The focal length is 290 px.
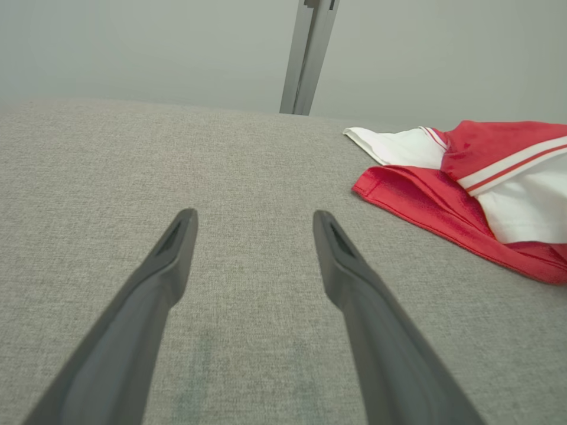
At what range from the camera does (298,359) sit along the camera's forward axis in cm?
15.0

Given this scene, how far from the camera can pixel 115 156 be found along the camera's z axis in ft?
0.773

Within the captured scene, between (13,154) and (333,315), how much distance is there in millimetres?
285

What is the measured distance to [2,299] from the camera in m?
0.133

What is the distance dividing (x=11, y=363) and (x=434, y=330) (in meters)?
0.222

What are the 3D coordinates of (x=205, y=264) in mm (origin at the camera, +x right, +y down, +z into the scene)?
(-48, 33, 175)

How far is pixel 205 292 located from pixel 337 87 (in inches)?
24.58

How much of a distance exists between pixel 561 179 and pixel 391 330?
0.812 feet

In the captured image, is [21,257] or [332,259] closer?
[332,259]

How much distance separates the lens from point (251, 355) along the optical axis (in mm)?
146

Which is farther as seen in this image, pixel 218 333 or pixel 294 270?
pixel 294 270

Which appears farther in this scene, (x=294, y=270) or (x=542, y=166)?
(x=542, y=166)

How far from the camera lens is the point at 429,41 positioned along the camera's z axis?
0.635m

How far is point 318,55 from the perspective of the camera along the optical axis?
0.611 meters

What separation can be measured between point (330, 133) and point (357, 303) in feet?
1.005

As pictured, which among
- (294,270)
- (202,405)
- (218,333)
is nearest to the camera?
(202,405)

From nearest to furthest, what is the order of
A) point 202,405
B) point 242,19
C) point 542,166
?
point 202,405 → point 542,166 → point 242,19

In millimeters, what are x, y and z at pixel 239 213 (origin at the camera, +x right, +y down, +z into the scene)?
(-33, 1, 213)

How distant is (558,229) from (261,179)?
0.217 m

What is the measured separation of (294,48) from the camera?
1.938ft

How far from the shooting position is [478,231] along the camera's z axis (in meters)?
0.236

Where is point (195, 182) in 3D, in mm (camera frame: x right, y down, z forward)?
(-72, -24, 228)

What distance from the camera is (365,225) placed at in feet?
0.754
